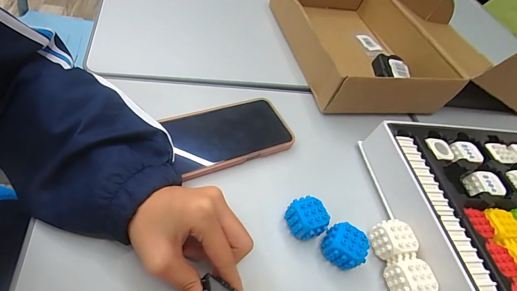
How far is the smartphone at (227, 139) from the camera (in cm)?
36.3
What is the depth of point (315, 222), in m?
0.279
